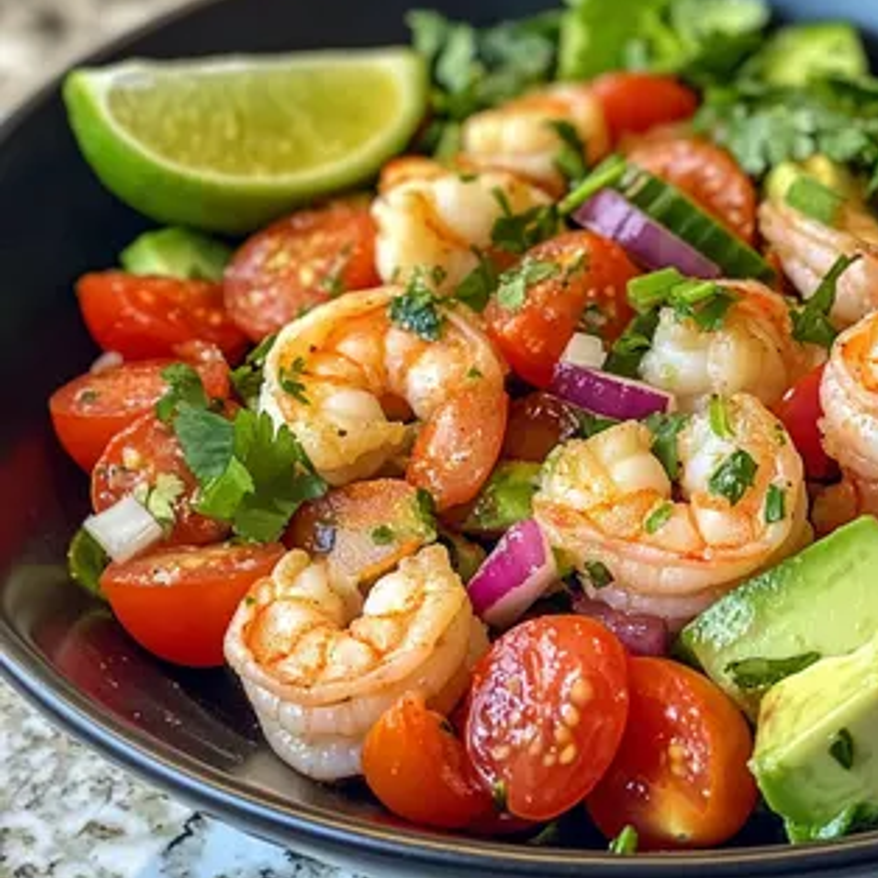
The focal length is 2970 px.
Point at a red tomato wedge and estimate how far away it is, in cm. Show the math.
Pixel: (546, 714)
Edges: (518, 815), (577, 616)
Size in pixels = sqrt((577 - 518)^2 + (815 - 616)^2) = 208 px
Physical size ≈ 2.6 cm
Distance = focal length * physical size / size in pixels = 2970 * 2.6 / 208 = 37.1 cm
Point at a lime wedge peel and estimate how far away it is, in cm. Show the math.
Pixel: (244, 130)
Edges: (79, 146), (423, 110)
Size in pixels = sqrt((423 - 79)^2 + (146 - 110)^2) = 346 px
Physical size ≈ 5.6 cm
Distance = focal length * physical size / size in pixels = 2970 * 5.6 / 346 = 48.1 cm
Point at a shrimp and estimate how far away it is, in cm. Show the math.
Pixel: (666, 527)
Edges: (546, 535), (803, 482)
Size in pixels = sqrt((803 - 546)^2 + (535 - 482)^2) = 262 px
Physical size ≈ 3.4 cm
Distance = focal length * physical size / size in pixels = 2970 * 3.4 / 262 = 38.5 cm
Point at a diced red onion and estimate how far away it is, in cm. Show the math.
Pixel: (641, 236)
Edges: (585, 202), (720, 275)
Size in pixels = sqrt((720 - 585)^2 + (275 - 202)^2) = 153 px
Physical size ≈ 2.3 cm
Distance = focal length * physical size / size in pixels = 2970 * 2.3 / 153 = 44.6 cm
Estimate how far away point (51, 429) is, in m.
0.44
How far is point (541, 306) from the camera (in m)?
0.42
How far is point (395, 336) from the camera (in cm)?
41.5
